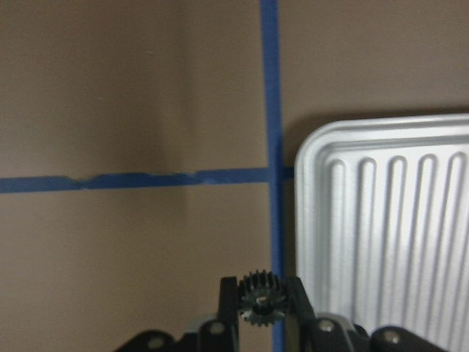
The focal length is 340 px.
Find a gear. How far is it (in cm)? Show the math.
Position in the image: (262, 298)
Edges: (261, 272), (263, 324)
Apparent size = sqrt((263 - 261)^2 + (324 - 272)^2) = 52 px
Actual size: about 2.2 cm
Distance from the camera = focal length * actual size / apparent size = 340 * 2.2 / 52 = 14.4 cm
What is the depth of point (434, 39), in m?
0.21
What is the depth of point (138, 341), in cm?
10.5
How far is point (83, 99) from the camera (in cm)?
20.7
